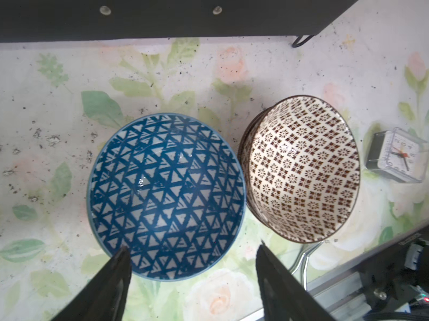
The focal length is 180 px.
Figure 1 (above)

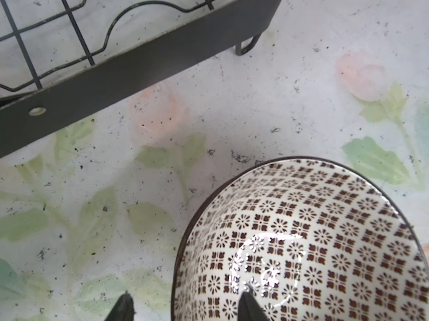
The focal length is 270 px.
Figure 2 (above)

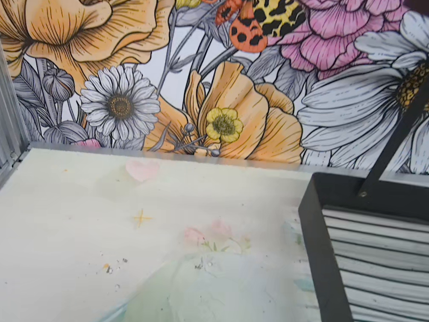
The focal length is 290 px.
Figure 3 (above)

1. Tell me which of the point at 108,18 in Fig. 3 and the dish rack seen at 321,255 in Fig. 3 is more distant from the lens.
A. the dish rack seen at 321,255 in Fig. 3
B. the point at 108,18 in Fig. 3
B
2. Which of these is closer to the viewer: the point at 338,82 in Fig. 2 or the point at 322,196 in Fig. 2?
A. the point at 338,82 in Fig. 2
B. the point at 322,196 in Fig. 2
B
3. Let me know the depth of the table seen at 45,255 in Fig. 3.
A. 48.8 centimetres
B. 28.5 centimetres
B
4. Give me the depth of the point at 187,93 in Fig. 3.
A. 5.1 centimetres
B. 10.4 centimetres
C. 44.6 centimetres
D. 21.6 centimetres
C
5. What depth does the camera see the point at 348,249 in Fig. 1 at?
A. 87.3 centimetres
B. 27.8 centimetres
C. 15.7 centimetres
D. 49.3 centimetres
B
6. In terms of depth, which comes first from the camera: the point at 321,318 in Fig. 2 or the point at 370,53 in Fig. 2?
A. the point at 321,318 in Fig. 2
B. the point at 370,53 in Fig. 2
A
